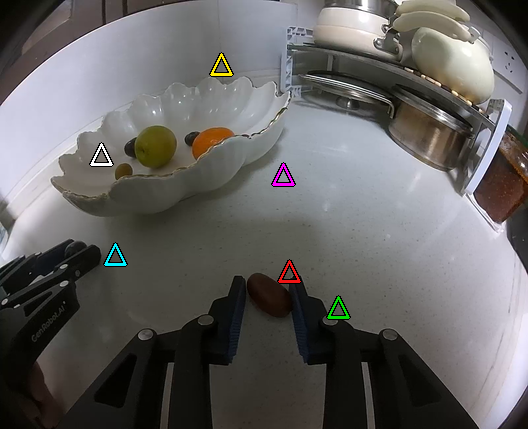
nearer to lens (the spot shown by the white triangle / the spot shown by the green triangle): The spot shown by the green triangle
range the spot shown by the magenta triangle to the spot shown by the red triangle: 10.7 cm
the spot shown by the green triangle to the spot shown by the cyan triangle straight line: 18.2 cm
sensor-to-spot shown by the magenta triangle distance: 20.2 cm
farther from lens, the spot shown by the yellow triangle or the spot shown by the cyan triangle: The spot shown by the yellow triangle
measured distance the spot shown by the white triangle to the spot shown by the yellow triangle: 28.5 cm
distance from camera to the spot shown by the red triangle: 13.6 cm
